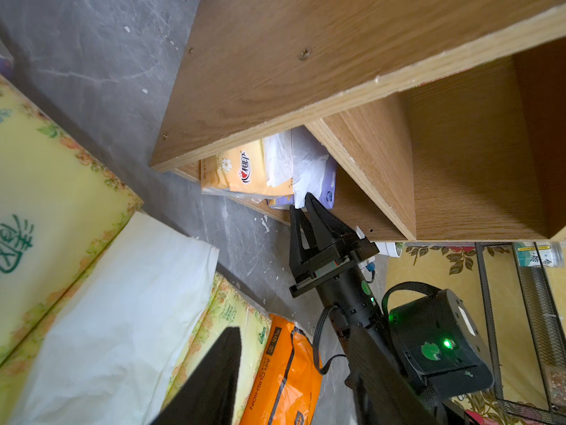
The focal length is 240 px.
Q: Estimate the camera's range to pixel 172,118. No need to be exact.
A: approx. 22 cm
Q: For this photo, is pixel 467,295 or pixel 131,374 closer to the camera?
A: pixel 131,374
Q: Pixel 116,370 is how far from the camera? No need to be exact.
A: approx. 14 cm
Q: depth of pixel 89,182
No need to be exact.
A: approx. 14 cm
Q: does the camera sit more than 70 cm from pixel 278,231
Answer yes or no.
A: no
Q: How far away does pixel 305,186 sit from the point where this was shot? No need to be exact.
A: approx. 28 cm
